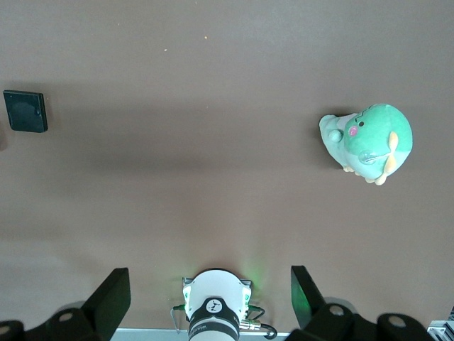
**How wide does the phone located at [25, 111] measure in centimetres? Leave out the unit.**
8.0

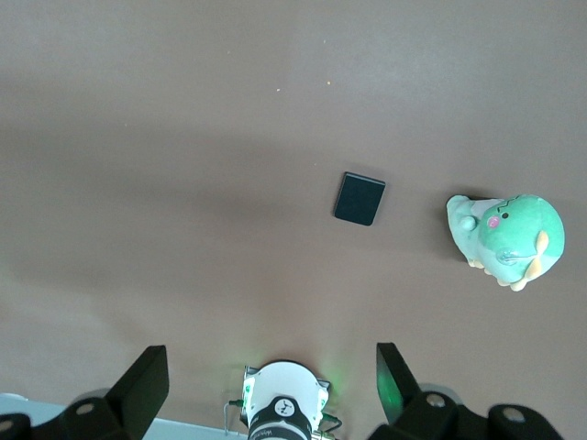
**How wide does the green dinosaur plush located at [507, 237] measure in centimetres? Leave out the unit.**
16.3

